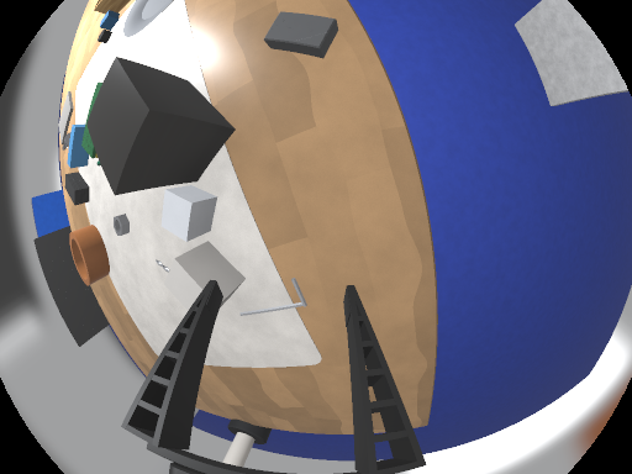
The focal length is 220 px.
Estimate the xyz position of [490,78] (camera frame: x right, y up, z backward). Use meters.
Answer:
(0.998, 0.907, -0.691)

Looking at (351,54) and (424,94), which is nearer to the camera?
(351,54)

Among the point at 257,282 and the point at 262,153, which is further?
the point at 257,282

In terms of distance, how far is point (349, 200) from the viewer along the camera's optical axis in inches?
5.86

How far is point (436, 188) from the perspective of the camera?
0.969 meters

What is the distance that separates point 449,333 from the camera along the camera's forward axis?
46.75 inches

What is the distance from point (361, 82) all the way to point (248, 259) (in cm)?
16.7

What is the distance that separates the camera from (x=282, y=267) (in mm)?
175

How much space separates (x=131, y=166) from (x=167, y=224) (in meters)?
0.071

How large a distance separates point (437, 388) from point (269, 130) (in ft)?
7.148

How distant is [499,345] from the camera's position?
1135mm

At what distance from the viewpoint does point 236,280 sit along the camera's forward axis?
17.4 centimetres

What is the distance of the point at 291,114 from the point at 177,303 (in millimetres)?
246

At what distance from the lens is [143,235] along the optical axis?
20.2 cm

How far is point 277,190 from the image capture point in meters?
0.157

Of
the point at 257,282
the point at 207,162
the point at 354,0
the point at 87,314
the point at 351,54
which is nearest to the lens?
the point at 351,54

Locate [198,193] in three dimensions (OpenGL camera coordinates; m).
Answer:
(-0.098, 0.036, -0.158)
